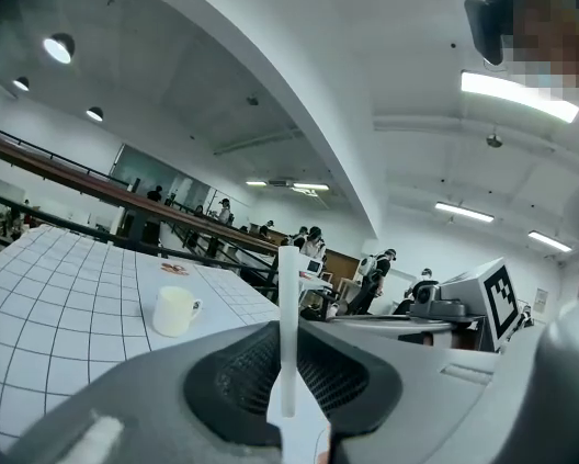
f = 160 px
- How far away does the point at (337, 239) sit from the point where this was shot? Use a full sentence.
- The distance between the lens and the point at (337, 239) is 4.36 m.
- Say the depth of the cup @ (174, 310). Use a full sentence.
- The picture puts the cup @ (174, 310) at a depth of 0.28 m.
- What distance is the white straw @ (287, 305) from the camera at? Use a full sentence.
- Looking through the camera, the white straw @ (287, 305) is about 0.08 m away.
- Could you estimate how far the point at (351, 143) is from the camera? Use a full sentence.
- The distance from the camera to the point at (351, 143) is 1.79 m.
